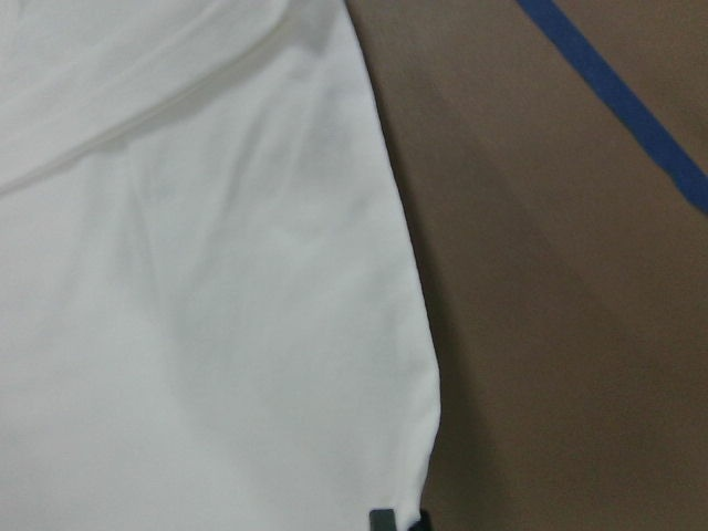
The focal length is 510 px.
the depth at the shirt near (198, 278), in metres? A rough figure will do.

0.24 metres

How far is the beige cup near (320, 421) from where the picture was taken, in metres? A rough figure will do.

I'd need a view that shows the beige cup, and this one doesn't.

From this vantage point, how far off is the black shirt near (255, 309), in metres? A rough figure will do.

There isn't a black shirt in this view.

